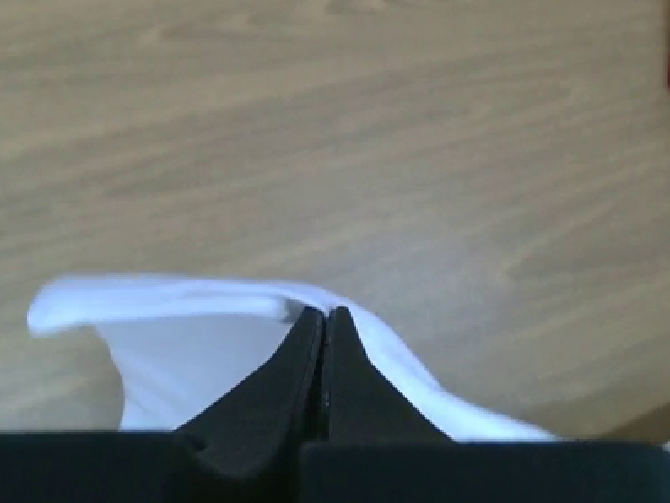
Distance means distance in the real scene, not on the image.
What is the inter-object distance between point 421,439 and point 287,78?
11.79 inches

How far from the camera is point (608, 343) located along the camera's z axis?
37.2cm

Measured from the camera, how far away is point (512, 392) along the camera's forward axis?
352 mm

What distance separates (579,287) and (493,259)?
0.06 m

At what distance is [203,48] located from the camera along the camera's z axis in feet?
1.12

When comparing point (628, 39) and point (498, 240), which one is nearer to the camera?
point (498, 240)

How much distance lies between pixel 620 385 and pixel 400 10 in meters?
0.25

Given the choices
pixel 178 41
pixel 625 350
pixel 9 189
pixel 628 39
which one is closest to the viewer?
pixel 9 189

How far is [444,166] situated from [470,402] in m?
0.13

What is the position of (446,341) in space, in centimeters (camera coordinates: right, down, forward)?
(5.9, 4.7, 34.8)

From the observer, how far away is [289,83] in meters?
0.35

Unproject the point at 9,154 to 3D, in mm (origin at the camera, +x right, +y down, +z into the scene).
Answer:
(-151, -45, 309)

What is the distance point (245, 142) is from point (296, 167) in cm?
2.9

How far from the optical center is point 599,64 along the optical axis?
1.333 feet

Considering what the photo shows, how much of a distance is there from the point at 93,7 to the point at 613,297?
0.32 meters

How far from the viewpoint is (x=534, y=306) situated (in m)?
0.36

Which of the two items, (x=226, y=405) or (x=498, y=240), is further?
(x=498, y=240)

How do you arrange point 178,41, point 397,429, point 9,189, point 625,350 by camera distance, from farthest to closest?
point 625,350
point 178,41
point 9,189
point 397,429

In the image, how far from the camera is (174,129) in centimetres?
33.1

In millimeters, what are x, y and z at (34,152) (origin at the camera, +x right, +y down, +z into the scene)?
(-141, -46, 312)

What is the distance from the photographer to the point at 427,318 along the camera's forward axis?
34.7cm

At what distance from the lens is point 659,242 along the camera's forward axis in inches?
15.51
